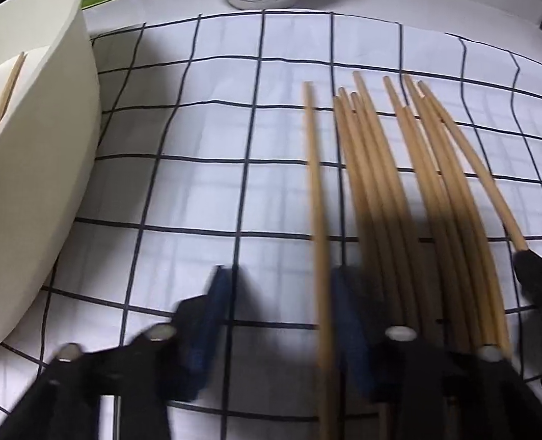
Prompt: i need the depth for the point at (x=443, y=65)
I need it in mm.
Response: 169

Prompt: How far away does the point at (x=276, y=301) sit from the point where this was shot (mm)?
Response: 126

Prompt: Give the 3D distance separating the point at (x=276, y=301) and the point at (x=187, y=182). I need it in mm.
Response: 72

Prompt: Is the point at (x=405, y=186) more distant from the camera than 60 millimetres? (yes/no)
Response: yes

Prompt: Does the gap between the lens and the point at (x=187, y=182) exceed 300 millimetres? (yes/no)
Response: no

